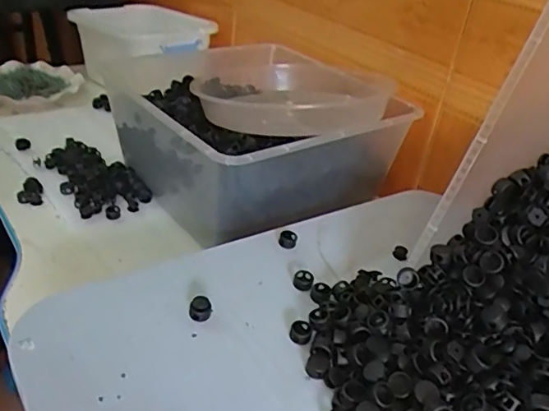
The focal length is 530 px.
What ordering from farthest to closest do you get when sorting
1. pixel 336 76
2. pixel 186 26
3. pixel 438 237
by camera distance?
pixel 186 26
pixel 336 76
pixel 438 237

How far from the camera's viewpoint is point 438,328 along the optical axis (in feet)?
1.26

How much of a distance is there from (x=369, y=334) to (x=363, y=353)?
0.02m

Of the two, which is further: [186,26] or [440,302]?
[186,26]

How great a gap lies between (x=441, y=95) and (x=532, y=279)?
0.981 feet

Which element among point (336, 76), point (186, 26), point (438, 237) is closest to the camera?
point (438, 237)

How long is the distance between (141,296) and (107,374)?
6.9 centimetres

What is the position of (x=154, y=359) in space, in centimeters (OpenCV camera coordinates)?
(-8.4, 10.9, 37.6)

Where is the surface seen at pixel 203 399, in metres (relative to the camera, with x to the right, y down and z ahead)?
(-0.048, 0.131, 0.360)

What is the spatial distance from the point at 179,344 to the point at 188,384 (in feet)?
0.11

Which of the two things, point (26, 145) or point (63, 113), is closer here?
point (26, 145)

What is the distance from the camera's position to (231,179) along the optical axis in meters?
0.49

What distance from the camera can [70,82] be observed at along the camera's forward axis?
87.1 cm

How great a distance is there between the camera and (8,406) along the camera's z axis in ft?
3.49

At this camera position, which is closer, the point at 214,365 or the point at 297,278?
the point at 214,365

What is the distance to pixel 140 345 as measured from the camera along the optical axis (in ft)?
1.24

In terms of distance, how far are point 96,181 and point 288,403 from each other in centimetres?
39.7

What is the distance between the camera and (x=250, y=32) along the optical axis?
1.00 meters

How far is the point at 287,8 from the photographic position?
1.05 m

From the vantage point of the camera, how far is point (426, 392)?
13.62 inches

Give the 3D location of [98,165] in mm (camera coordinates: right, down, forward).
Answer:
(-221, -50, 668)

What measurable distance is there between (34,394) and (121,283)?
103mm

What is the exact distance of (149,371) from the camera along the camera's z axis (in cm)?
36.8
